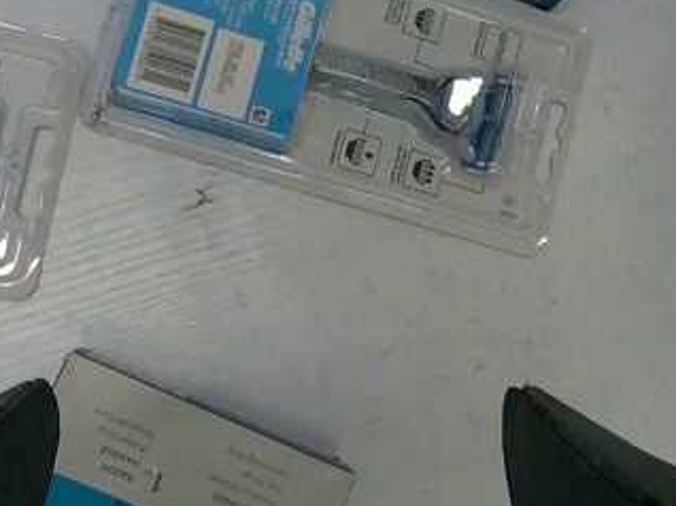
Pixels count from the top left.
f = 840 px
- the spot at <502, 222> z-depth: 0.351 metres
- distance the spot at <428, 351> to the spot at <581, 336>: 0.067 metres
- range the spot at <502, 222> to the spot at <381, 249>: 0.053 metres
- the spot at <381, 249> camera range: 0.341 metres
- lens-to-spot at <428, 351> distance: 0.340 metres
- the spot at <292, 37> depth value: 0.319 metres
